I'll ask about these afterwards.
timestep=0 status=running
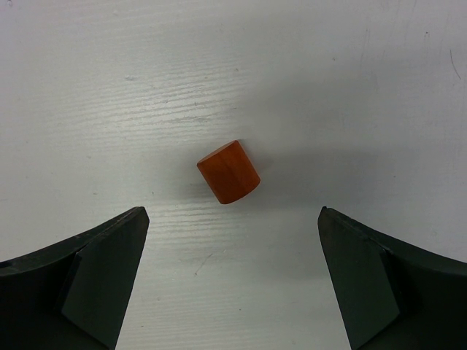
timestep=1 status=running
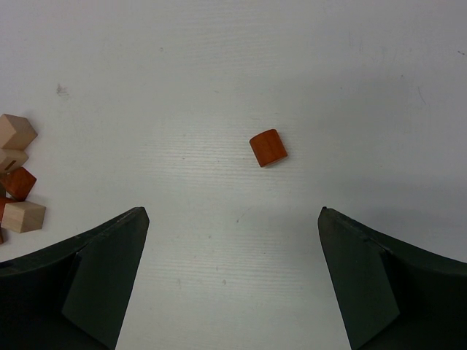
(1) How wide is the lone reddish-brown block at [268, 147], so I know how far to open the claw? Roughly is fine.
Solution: Approximately 3 cm.
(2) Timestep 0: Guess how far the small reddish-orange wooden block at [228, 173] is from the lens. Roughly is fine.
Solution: Approximately 17 cm.
